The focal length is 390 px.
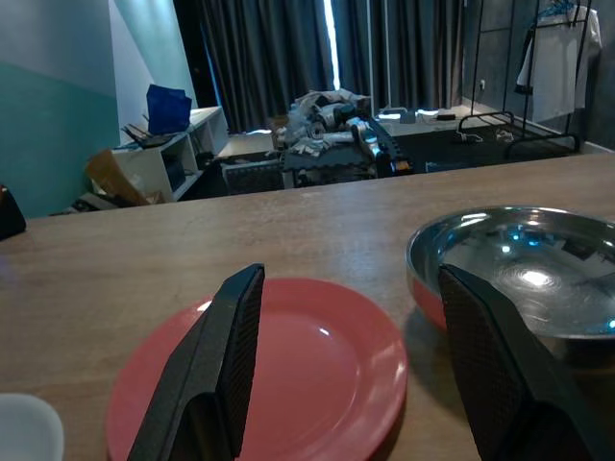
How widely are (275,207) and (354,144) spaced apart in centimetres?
125.0

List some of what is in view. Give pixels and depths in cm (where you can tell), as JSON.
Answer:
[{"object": "steel bowl", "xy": [523, 263], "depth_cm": 29.0}, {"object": "red plate", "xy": [287, 376]}]

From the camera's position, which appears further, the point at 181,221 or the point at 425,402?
the point at 181,221

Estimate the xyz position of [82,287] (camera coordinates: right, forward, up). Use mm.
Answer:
(-256, 438, -70)

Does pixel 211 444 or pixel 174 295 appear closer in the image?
pixel 211 444

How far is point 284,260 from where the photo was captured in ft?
1.398

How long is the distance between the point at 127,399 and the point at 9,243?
497mm

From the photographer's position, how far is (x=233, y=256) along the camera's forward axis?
45.2cm

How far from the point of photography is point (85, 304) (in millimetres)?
403

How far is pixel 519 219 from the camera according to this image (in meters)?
0.306

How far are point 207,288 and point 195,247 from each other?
109 mm

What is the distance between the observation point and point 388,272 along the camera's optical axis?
373mm

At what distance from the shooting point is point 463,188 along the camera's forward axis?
1.786ft

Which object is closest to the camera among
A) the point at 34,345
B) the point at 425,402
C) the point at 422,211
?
the point at 425,402

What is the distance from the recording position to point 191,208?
2.075ft

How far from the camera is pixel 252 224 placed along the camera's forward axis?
532 millimetres

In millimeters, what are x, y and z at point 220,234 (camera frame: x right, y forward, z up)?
(-115, 517, -11)

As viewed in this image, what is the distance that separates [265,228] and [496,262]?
0.983 ft
